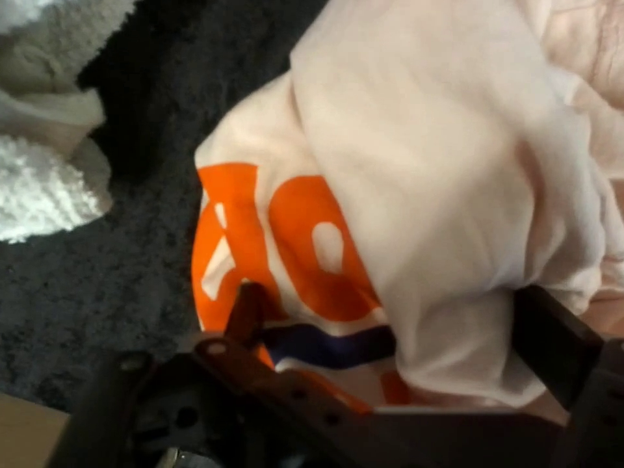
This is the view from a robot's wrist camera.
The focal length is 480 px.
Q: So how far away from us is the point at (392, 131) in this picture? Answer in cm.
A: approx. 12.7 centimetres
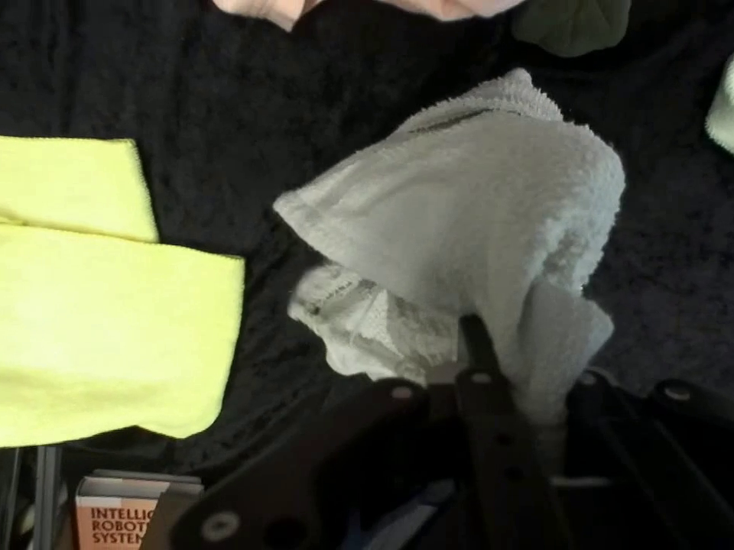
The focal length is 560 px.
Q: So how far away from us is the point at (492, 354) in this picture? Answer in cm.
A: approx. 14.1 centimetres
